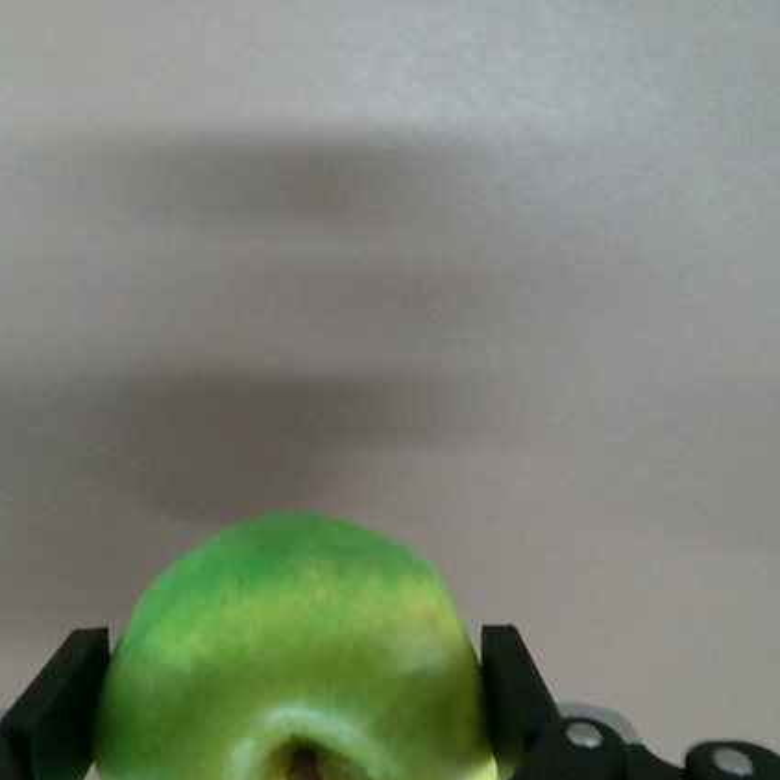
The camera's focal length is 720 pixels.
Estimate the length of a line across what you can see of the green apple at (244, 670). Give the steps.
True size ~ 7.1 cm
Edge pixels: (108, 670), (477, 670)
Apparent size = 477 - 108 = 369 px
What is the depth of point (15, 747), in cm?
11.4
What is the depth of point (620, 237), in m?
0.289
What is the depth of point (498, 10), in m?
0.267
